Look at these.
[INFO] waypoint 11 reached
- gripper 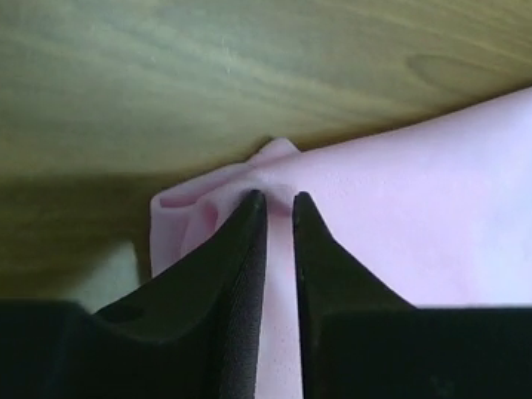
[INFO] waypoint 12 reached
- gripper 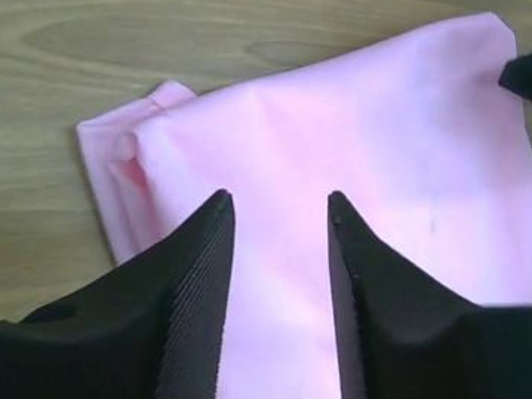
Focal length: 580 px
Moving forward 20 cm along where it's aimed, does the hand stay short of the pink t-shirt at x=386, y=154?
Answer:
No
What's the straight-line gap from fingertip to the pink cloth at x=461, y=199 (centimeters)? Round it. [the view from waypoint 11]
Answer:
10 cm
